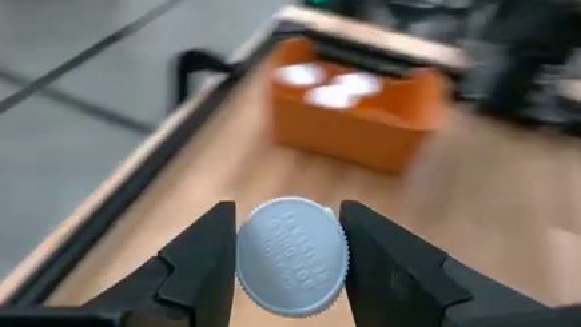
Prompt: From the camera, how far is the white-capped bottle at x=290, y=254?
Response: 9.4 cm

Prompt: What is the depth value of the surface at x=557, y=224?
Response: 49.2 cm

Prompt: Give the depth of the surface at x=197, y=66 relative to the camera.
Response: 57.6 cm

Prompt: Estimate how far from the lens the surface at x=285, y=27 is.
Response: 71.7 cm

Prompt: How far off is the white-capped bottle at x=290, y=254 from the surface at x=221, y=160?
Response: 39.9 cm

